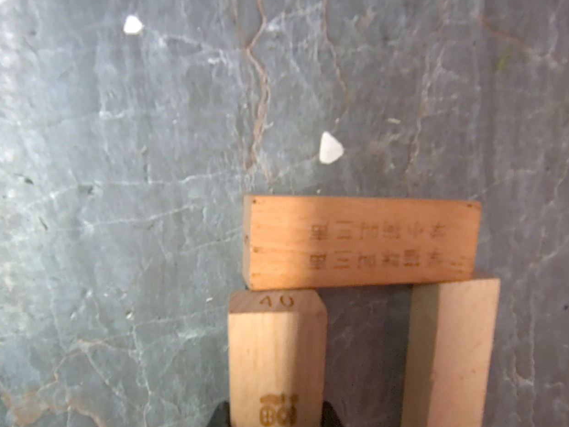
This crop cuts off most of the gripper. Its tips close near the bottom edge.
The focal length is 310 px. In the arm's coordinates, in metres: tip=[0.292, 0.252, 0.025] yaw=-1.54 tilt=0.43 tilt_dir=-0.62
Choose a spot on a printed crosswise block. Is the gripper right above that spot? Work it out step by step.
Printed crosswise block: at (359, 240)
Going straight down, the gripper lands at: (272, 424)
Error right in the picture ~ 0.027 m
Error up in the picture ~ 0.052 m
Picture right, in the arm's axes = (cos(yaw), sin(yaw)) = (cos(-1.54), sin(-1.54)) = (0.031, -1.000)
Picture up, in the arm's axes = (-sin(yaw), cos(yaw)) = (1.000, 0.031)
Move = error right * picture right + error up * picture up = 0.027 * (0.031, -1.000) + 0.052 * (1.000, 0.031) = (0.053, -0.025) m
Goal = tip + move = (0.292, 0.252) + (0.053, -0.025) = (0.345, 0.227) m
Length of the move = sqrt(0.053**2 + (-0.025)**2) = 0.059 m
Lined up (within 0.02 m)? 0.059 >= 0.02, so no
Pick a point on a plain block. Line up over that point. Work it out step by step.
Plain block: at (445, 383)
Going straight down, the gripper lands at: (272, 424)
Error right in the picture ~ 0.063 m
Error up in the picture ~ 0.004 m
Picture right, in the arm's axes = (cos(yaw), sin(yaw)) = (cos(-1.54), sin(-1.54)) = (0.031, -1.000)
Picture up, in the arm's axes = (-sin(yaw), cos(yaw)) = (1.000, 0.031)
Move = error right * picture right + error up * picture up = 0.063 * (0.031, -1.000) + 0.004 * (1.000, 0.031) = (0.006, -0.063) m
Goal = tip + move = (0.292, 0.252) + (0.006, -0.063) = (0.298, 0.189) m
Length of the move = sqrt(0.006**2 + (-0.063)**2) = 0.063 m
Lined up already (within 0.02 m)? 0.063 >= 0.02, so no
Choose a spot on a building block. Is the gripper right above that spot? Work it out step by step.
Building block: at (275, 354)
Going straight down, the gripper lands at: (272, 424)
Error right in the picture ~ -0.003 m
Error up in the picture ~ 0.028 m
Picture right, in the arm's axes = (cos(yaw), sin(yaw)) = (cos(-1.54), sin(-1.54)) = (0.031, -1.000)
Picture up, in the arm's axes = (-sin(yaw), cos(yaw)) = (1.000, 0.031)
Move = error right * picture right + error up * picture up = -0.003 * (0.031, -1.000) + 0.028 * (1.000, 0.031) = (0.028, 0.004) m
Goal = tip + move = (0.292, 0.252) + (0.028, 0.004) = (0.320, 0.256) m
Length of the move = sqrt(0.028**2 + 0.004**2) = 0.028 m
Lined up (within 0.02 m)? 0.028 >= 0.02, so no
